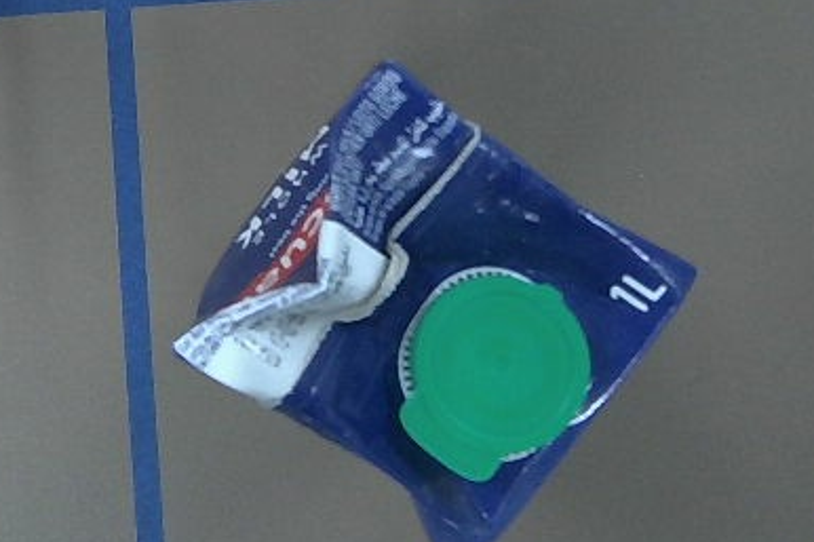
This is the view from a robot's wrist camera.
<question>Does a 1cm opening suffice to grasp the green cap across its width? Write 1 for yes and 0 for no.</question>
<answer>0</answer>
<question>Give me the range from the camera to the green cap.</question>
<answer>17.0cm</answer>
